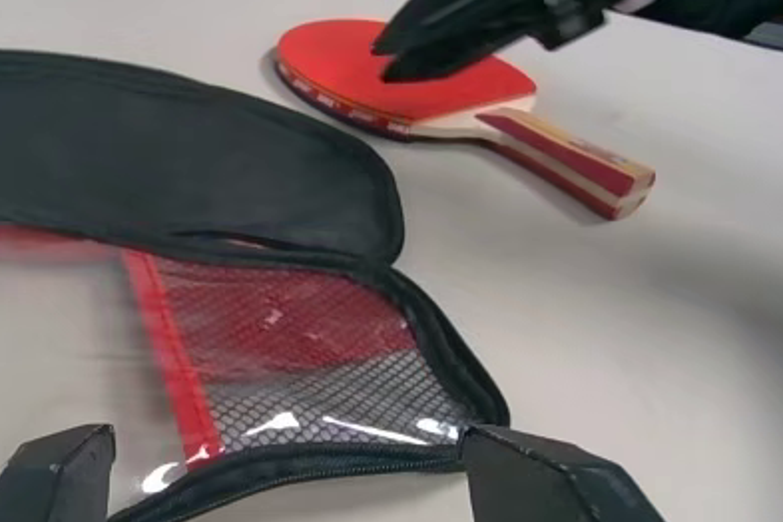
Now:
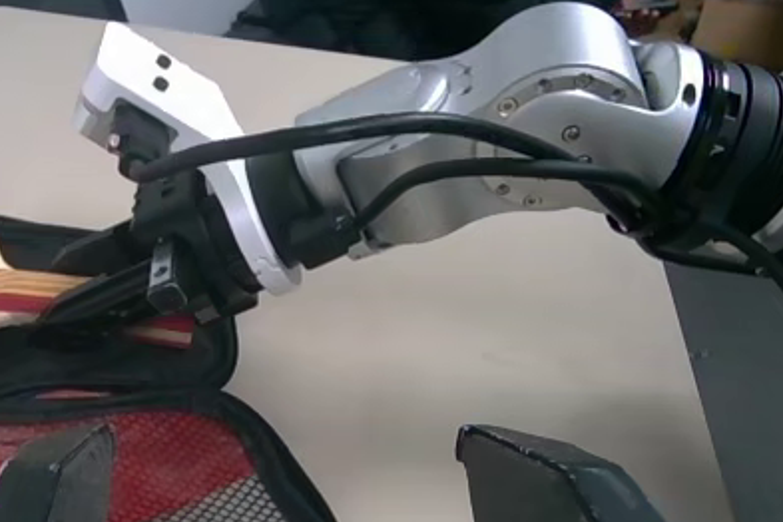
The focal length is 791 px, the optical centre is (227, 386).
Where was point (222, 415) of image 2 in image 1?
[387, 289]
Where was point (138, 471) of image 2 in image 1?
[307, 322]
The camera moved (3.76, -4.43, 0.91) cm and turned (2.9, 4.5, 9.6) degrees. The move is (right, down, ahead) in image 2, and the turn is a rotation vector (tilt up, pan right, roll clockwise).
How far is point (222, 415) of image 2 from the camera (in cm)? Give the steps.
In image 1: (387, 289)
Lens distortion: small
With the camera's turn undone = (387, 289) rotated by (-2.9, -4.5, -9.6) degrees = (308, 310)
Shift in y = 310 - 415 = -105 px
Pixels from centre = 310 - 386 = -76 px
Depth = (focal length * move down - pixels from centre * move ahead) / shift = (791 * (-4.43) - (-76) * 0.91) / (-105) = (-3504.13 - (-69.16)) / (-105) = -3434.97 / (-105) = 32.7 cm
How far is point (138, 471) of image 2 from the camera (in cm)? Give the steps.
In image 1: (307, 322)
Lens distortion: small
With the camera's turn undone = (307, 322) rotated by (-2.9, -4.5, -9.6) degrees = (236, 355)
Shift in y = 355 - 471 = -116 px
Pixels from centre = 355 - 386 = -31 px
Depth = (focal length * move down - pixels from centre * move ahead) / shift = (791 * (-4.43) - (-31) * 0.91) / (-116) = (-3504.13 - (-28.21)) / (-116) = -3475.92 / (-116) = 30.0 cm
